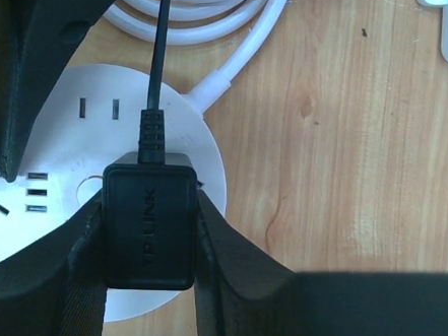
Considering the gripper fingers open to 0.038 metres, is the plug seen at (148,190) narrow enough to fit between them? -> Yes
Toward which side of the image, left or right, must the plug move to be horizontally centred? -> right
